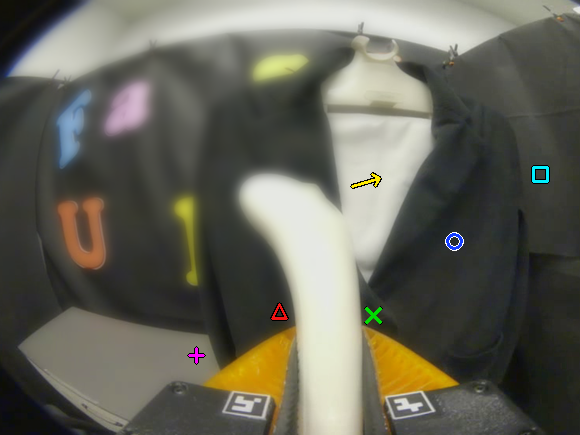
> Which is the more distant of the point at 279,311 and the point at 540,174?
That would be the point at 540,174.
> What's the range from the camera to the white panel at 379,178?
About 9.4 inches.
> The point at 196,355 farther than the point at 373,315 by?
Just about 7.6 inches.
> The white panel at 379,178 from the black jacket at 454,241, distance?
Straight line: 4.2 inches.
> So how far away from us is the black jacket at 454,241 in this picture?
Close to 8.5 inches.
